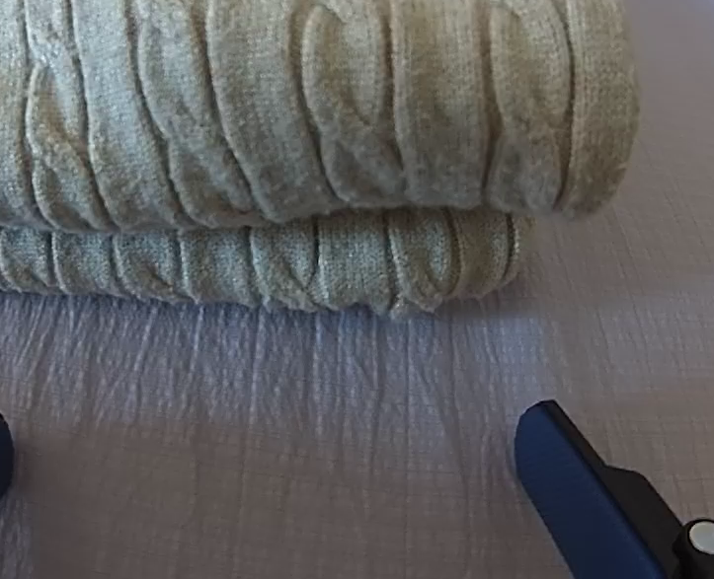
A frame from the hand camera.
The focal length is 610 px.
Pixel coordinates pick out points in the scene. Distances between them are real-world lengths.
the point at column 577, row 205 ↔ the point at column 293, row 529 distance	8 centimeters.
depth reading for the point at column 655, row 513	8 centimeters.
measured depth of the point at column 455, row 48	9 centimeters.
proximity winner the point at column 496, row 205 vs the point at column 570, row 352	The point at column 496, row 205.
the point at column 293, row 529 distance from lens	11 centimeters.
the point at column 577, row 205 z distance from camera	10 centimeters.
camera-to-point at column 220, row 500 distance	11 centimeters.
